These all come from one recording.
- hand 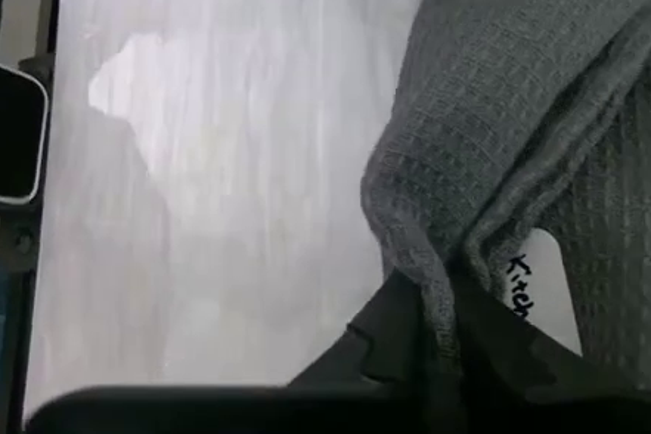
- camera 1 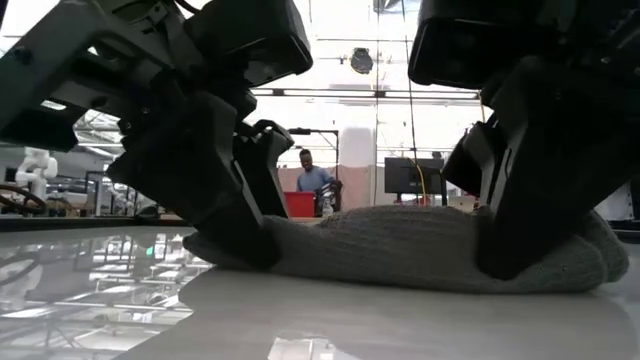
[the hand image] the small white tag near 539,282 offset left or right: Right: 22mm
